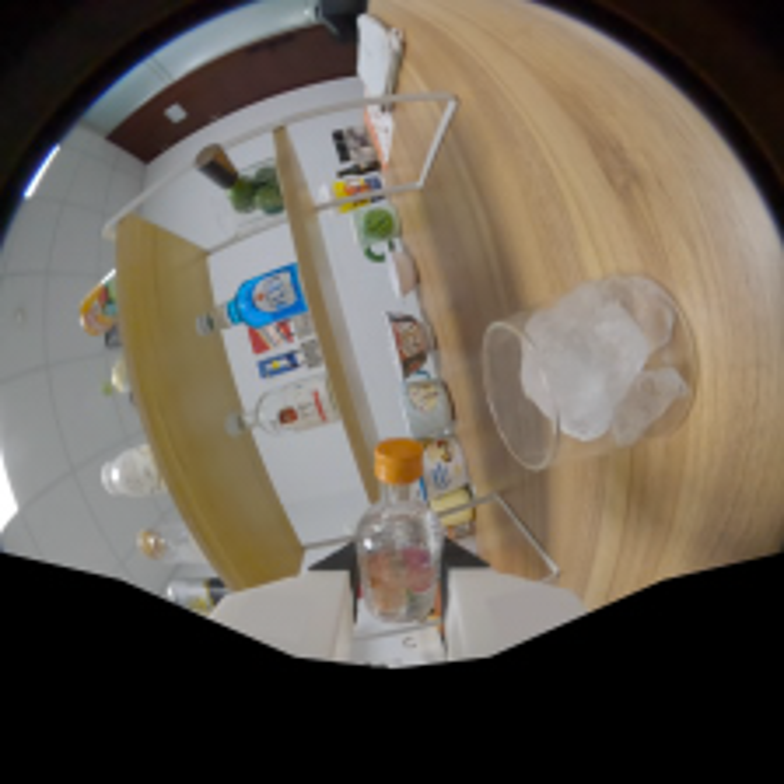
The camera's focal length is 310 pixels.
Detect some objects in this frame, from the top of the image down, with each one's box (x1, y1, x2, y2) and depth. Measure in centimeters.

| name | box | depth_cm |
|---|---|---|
| green lime | [228, 178, 256, 214] | 16.8 |
| green lime | [364, 210, 396, 238] | 55.1 |
| blue liquor bottle | [196, 262, 308, 336] | 19.5 |
| clear glass cup | [483, 276, 696, 469] | 8.6 |
| ice cube | [522, 284, 648, 441] | 8.7 |
| clear liquor bottle | [224, 374, 340, 438] | 21.1 |

